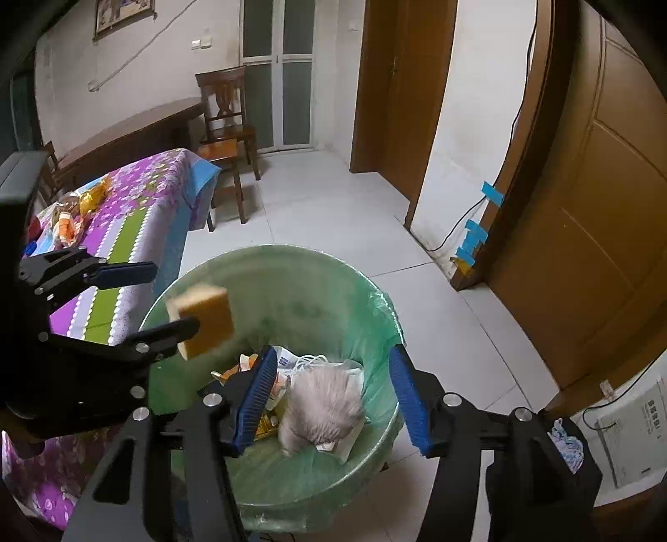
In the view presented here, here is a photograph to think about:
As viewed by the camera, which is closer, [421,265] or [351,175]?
[421,265]

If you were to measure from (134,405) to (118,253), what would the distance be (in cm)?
26.5

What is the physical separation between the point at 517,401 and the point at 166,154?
1575 mm

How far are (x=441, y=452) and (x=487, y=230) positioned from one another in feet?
3.743

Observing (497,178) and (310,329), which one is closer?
(310,329)

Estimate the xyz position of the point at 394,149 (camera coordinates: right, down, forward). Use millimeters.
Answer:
(471, -1059, 1779)

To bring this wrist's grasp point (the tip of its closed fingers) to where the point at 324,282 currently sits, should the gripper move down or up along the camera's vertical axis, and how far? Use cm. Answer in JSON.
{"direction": "up", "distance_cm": 3.9}

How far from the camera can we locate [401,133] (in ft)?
5.328

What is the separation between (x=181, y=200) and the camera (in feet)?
1.407

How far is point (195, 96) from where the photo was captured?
4.970 feet

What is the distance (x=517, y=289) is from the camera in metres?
1.090

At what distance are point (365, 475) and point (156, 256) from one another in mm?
346

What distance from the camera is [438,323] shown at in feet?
3.679

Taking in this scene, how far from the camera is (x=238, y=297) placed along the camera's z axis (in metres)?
0.297

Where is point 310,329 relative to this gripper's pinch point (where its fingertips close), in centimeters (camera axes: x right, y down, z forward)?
(-3.3, 2.3, 21.5)

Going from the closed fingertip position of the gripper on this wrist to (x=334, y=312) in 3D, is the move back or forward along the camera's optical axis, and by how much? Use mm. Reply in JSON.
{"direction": "forward", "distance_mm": 180}

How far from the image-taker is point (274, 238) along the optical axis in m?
1.439

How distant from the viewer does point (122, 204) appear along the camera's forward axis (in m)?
0.329

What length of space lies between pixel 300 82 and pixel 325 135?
2.105ft

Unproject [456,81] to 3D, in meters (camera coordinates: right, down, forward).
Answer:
(0.556, -0.922, 0.789)

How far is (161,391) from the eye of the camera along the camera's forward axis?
19.6 centimetres

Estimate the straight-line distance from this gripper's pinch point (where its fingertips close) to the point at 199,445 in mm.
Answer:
85

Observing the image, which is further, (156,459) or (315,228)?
(315,228)

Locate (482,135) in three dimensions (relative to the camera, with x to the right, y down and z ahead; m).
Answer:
(0.626, -0.629, 0.813)

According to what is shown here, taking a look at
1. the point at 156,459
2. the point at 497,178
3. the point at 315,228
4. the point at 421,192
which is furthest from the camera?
the point at 315,228

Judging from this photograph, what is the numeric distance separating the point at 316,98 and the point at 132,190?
7.533ft

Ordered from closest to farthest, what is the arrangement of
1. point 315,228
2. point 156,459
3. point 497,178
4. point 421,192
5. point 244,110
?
point 156,459
point 497,178
point 421,192
point 315,228
point 244,110
